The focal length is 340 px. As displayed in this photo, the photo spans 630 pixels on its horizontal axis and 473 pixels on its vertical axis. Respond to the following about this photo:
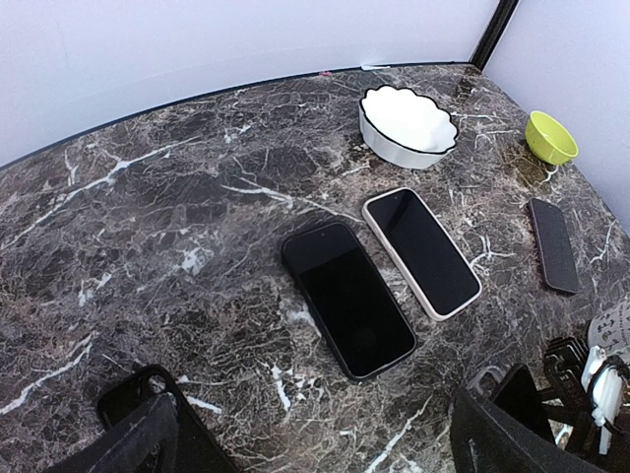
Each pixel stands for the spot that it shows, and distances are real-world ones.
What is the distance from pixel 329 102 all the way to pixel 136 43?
28.4 centimetres

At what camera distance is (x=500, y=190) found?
432 mm

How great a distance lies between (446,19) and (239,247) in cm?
62.0

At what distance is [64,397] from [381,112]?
1.632ft

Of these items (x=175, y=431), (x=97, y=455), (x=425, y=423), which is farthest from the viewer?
(x=425, y=423)

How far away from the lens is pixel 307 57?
50.4 cm

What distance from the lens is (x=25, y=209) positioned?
1.001 ft

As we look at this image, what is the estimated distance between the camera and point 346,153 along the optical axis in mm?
416

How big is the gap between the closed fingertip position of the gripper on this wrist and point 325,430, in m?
0.188

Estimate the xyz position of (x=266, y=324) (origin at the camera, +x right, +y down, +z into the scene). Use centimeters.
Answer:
(-3.6, 7.6, 28.9)

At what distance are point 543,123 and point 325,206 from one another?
48.5 cm

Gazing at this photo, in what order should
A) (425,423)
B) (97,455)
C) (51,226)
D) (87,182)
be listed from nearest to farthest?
(97,455), (425,423), (51,226), (87,182)

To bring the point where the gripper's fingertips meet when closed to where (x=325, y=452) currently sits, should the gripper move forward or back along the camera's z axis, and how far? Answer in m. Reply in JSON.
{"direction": "forward", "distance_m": 0.145}

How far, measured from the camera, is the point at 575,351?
0.548ft

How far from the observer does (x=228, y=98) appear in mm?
442

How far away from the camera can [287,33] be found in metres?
0.447

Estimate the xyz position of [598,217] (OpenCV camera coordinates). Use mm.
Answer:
(532, -38, 455)

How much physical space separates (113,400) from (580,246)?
2.044ft

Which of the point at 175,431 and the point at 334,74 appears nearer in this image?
the point at 175,431

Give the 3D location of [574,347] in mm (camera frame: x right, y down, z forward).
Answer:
(179, 73, 169)

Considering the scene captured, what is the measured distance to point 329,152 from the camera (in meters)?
0.411

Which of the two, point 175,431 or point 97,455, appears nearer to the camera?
point 97,455

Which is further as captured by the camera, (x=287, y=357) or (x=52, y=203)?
(x=52, y=203)

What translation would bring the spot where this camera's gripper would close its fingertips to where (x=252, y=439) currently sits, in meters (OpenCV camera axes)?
(-0.046, 0.108, 0.144)

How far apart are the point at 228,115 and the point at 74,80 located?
220 mm

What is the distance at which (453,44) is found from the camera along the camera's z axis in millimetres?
628

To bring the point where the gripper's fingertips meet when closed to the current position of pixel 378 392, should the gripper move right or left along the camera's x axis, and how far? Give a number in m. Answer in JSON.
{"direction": "right", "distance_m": 0.060}
